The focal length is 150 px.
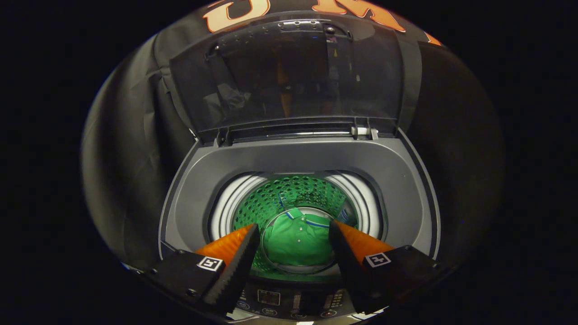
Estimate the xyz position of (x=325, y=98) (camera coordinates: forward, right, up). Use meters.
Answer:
(0.212, 0.053, 0.131)

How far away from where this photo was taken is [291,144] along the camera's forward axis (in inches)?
9.93

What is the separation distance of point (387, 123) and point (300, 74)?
0.589 feet

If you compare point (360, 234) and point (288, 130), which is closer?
point (360, 234)

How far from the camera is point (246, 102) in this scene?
23.1 cm

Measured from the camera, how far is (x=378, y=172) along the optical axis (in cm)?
23.6

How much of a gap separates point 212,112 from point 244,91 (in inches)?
3.45

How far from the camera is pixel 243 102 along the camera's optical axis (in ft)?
0.758

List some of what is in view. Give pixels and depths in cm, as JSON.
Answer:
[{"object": "small square black-and-white marker", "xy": [210, 263], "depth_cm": 6.0}]

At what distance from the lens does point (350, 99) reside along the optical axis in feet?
0.668

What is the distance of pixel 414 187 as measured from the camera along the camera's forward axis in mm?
145

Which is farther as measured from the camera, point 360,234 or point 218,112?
point 218,112

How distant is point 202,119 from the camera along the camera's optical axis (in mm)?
261

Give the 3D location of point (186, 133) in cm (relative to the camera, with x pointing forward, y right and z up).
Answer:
(57.3, -52.4, 19.9)

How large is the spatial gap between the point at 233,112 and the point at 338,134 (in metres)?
0.204

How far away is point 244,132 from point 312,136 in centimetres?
13.5

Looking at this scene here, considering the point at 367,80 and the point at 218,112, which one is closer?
the point at 367,80

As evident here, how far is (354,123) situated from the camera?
23.4cm
